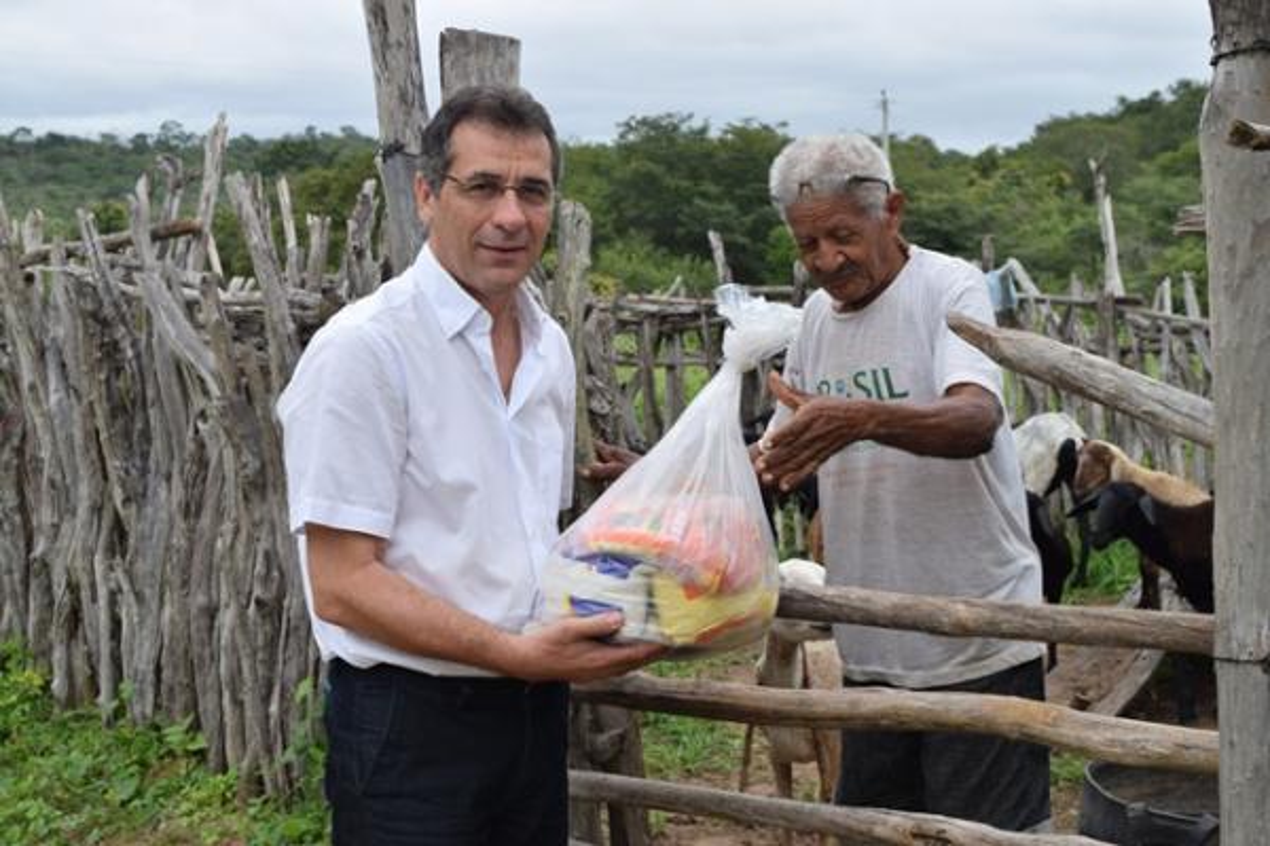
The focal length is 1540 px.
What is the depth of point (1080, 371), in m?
2.19
